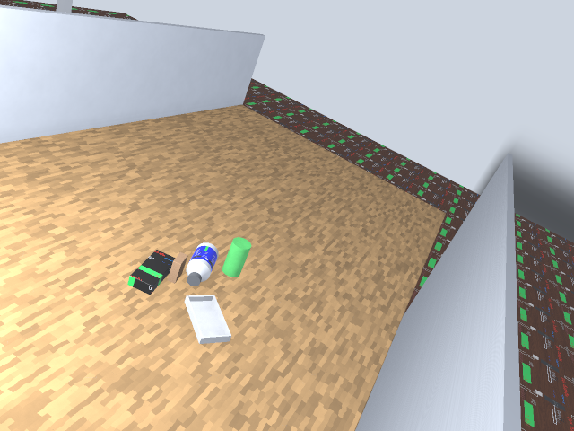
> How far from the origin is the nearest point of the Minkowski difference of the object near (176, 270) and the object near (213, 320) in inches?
2.3
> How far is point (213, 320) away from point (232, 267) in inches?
6.8
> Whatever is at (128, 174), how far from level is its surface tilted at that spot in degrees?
0
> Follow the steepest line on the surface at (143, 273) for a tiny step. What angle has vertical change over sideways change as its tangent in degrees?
0
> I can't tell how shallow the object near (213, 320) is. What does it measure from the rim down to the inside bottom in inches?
0.5
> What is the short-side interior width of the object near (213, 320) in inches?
2.3
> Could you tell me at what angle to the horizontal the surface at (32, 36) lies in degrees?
90
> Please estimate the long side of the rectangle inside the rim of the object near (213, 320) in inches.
4.4
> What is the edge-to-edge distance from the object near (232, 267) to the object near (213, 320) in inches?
4.3
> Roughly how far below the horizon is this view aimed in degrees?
26
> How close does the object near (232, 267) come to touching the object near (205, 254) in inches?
0.8
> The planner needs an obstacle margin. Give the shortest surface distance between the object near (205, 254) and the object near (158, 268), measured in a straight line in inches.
1.1
